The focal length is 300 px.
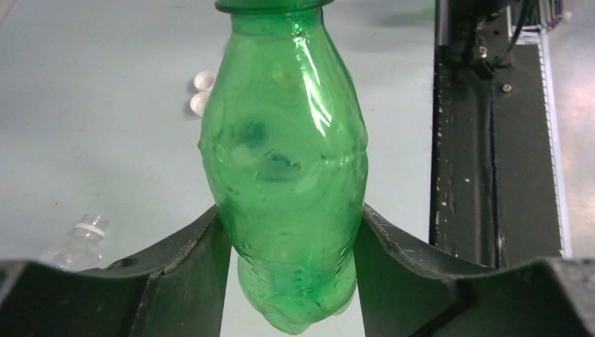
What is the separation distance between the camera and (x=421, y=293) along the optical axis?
0.065 meters

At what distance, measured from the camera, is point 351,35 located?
16.59 inches

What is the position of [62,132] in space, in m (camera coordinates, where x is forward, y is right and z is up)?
(0.422, -0.335, 0.052)

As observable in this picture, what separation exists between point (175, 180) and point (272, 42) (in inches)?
12.98

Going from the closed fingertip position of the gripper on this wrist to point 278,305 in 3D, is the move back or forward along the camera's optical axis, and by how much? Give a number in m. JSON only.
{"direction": "back", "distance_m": 0.029}

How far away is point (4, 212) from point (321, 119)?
497 millimetres

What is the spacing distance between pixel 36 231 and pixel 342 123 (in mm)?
453

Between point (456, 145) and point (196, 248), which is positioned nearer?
point (196, 248)

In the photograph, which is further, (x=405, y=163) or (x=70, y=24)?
(x=70, y=24)

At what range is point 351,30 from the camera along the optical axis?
1.393 feet

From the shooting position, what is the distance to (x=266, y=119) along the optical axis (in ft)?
0.286

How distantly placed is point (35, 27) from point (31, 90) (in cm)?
13.2

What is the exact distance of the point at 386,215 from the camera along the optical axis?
1.093 feet

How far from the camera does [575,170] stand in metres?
0.324

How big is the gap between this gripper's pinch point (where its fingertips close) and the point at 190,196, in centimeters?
25.3

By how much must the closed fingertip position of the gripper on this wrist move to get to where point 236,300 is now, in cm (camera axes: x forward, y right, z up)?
(17.1, -6.4, -12.2)

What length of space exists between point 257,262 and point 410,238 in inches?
2.14

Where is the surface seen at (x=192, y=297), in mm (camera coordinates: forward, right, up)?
(81, -29, -34)

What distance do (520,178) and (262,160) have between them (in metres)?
0.344

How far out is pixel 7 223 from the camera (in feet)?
1.254

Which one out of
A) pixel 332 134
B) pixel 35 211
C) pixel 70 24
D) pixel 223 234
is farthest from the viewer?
pixel 70 24

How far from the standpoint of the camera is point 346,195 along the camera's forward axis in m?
0.101

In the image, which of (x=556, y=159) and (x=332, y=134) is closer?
(x=332, y=134)

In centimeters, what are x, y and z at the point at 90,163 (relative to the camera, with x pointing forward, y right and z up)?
(39.8, -27.8, 0.8)

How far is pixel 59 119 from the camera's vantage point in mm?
431

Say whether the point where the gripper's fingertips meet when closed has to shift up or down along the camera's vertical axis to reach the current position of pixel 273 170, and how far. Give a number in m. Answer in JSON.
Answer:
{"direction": "up", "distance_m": 0.017}

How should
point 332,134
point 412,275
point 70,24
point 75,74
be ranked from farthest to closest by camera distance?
point 70,24 > point 75,74 > point 332,134 > point 412,275
